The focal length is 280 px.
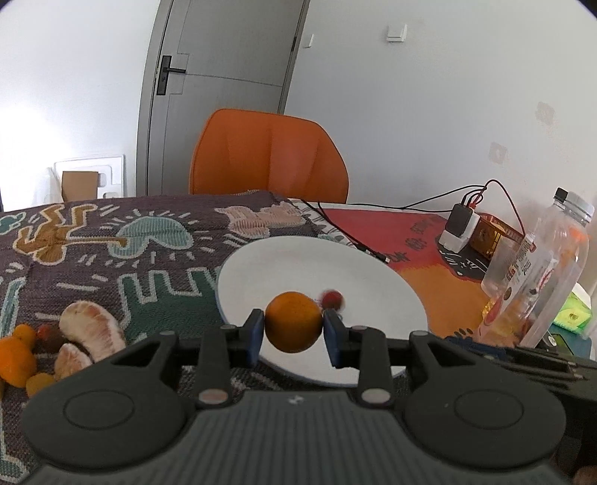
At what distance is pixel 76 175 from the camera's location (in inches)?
46.10

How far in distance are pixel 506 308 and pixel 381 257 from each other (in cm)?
21.9

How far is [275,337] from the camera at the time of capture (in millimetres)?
136

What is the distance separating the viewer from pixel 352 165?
1167 mm

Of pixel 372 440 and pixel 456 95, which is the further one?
pixel 456 95

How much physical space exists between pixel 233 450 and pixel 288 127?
2.801 ft

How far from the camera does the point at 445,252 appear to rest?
1.731 feet

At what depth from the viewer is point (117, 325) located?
0.19 metres

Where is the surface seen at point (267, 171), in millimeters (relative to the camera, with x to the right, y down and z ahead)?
(-82, -229, 789)

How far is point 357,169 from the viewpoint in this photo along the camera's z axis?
44.87 inches

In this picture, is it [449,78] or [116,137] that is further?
[116,137]

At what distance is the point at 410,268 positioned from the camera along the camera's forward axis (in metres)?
0.43

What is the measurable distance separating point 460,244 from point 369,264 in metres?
0.35

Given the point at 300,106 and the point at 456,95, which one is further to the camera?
the point at 300,106

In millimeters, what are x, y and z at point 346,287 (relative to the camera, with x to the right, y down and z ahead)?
(59, 44, 315)

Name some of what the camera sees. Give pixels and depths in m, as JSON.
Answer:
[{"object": "orange", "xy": [293, 322], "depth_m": 0.133}, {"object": "white plate", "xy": [373, 276], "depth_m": 0.316}, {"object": "patterned cloth", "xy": [112, 261], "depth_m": 0.272}]

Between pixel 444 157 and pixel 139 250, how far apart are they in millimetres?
877

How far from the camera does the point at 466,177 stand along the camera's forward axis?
71.6cm
